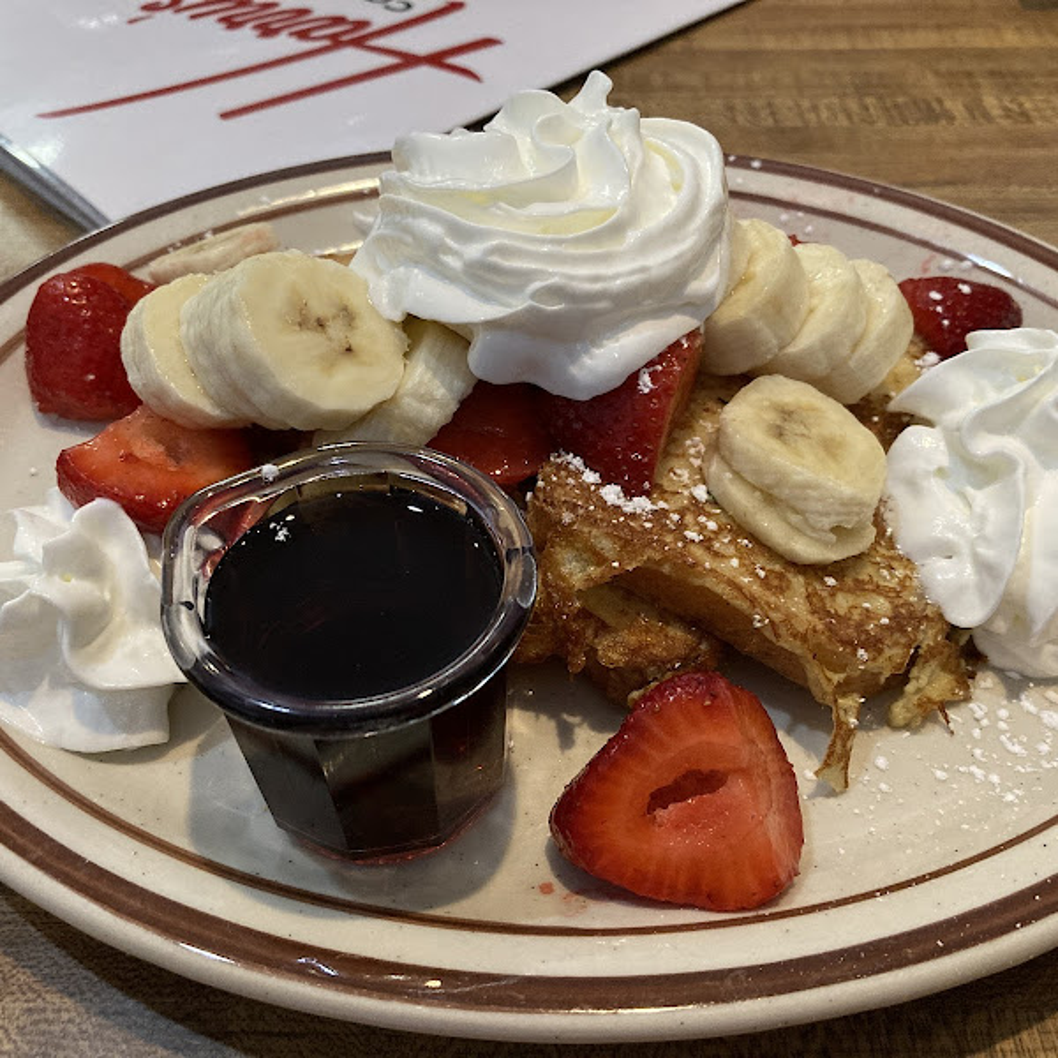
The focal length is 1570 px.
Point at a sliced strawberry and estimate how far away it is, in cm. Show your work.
Position in the image: (688, 801)
Endpoints: (552, 833), (792, 776)
Apparent span = √((792 − 552)² + (833 − 776)²) = 247 px
True span ≈ 4.1 cm
Depth = focal length × true span / apparent span = 1570 × 4.1 / 247 = 26.1 cm
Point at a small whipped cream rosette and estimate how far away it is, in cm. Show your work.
Position in the image: (556, 237)
Endpoints: (362, 247), (729, 230)
Apparent span = √((729 − 362)² + (247 − 230)²) = 367 px
True span ≈ 6.9 cm
Depth = focal length × true span / apparent span = 1570 × 6.9 / 367 = 29.5 cm
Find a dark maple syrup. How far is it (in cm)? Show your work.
Position in the image: (362, 646)
Endpoints: (337, 494), (394, 854)
Apparent span = √((394 − 337)² + (854 − 494)²) = 364 px
True span ≈ 6.0 cm
Depth = focal length × true span / apparent span = 1570 × 6.0 / 364 = 25.9 cm
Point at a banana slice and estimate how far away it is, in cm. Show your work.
Position in the image: (291, 342)
Endpoints: (180, 314), (402, 371)
Apparent span = √((402 − 180)² + (371 − 314)²) = 229 px
True span ≈ 4.3 cm
Depth = focal length × true span / apparent span = 1570 × 4.3 / 229 = 29.5 cm
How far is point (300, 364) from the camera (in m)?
0.29
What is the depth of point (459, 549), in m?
0.27
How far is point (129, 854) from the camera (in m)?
0.26
